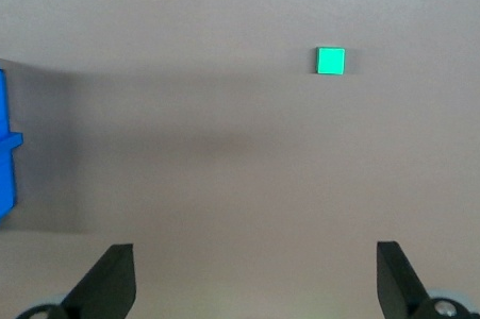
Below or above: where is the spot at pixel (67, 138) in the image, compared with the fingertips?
Above.
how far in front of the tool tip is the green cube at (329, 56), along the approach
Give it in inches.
Approx. 16.5in.
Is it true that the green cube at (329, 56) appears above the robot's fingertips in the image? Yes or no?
Yes.
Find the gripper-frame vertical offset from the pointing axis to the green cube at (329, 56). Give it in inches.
Up 2.8in.
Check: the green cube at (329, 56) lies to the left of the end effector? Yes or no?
No.
